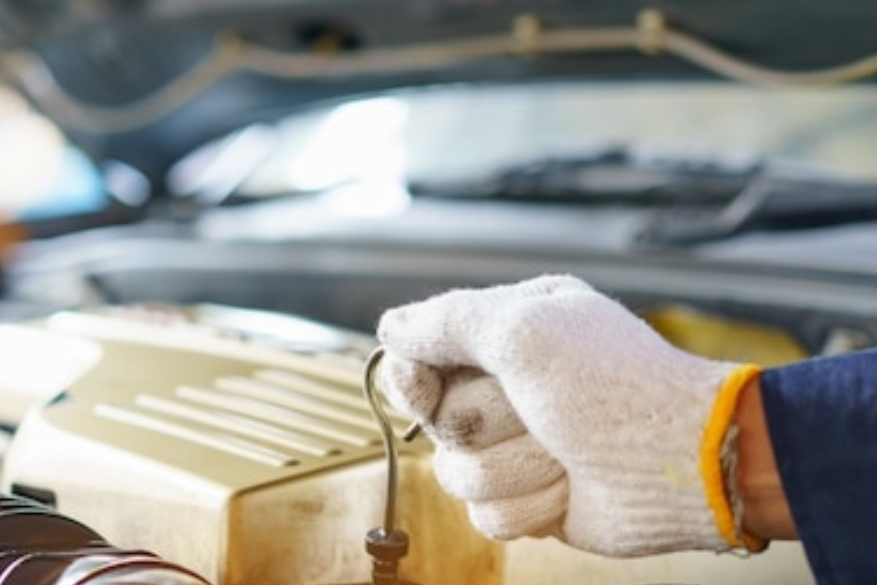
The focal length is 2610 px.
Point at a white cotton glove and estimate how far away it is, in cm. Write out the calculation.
Location: (567, 417)
Edge pixels: (380, 324), (758, 544)
Size in pixels = sqrt((758 - 380)^2 + (544 - 324)^2) = 437 px
True size ≈ 18.1 cm
Depth = focal length * true size / size in pixels = 2610 * 18.1 / 437 = 108.1 cm
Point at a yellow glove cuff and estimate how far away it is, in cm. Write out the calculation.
Location: (726, 462)
Edge pixels: (726, 377), (733, 548)
Size in pixels = sqrt((733 - 726)^2 + (548 - 377)^2) = 171 px
True size ≈ 7.0 cm
Depth = focal length * true size / size in pixels = 2610 * 7.0 / 171 = 106.8 cm
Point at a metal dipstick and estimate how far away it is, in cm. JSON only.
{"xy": [384, 553], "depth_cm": 114.4}
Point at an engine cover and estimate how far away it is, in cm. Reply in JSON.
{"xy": [274, 462], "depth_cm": 120.1}
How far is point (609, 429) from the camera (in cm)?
106.7
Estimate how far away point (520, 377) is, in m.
1.065
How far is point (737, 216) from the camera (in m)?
1.656
